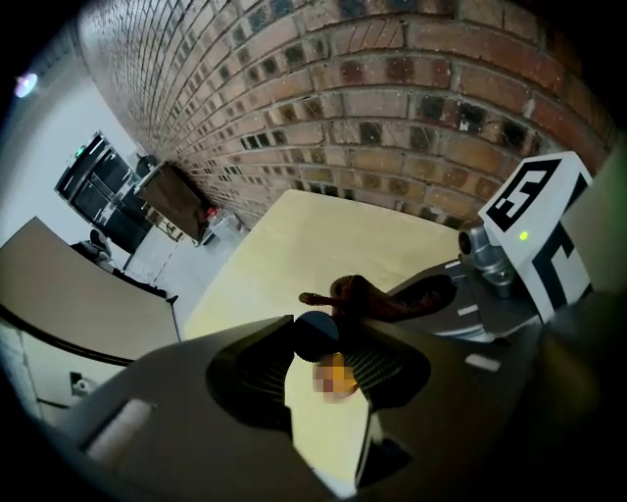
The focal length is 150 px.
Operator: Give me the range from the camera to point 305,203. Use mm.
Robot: 474 mm
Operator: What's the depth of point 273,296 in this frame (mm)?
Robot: 327 mm
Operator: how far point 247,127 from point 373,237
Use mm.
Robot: 518 mm
